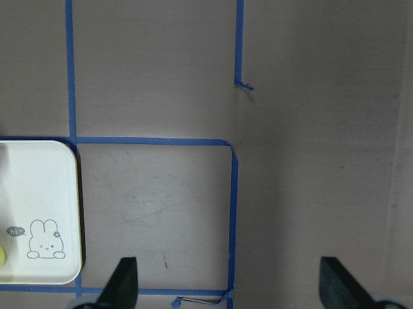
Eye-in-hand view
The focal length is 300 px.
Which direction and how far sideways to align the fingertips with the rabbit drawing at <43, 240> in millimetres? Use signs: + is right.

-269

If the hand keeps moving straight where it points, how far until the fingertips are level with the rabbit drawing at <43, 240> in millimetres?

288

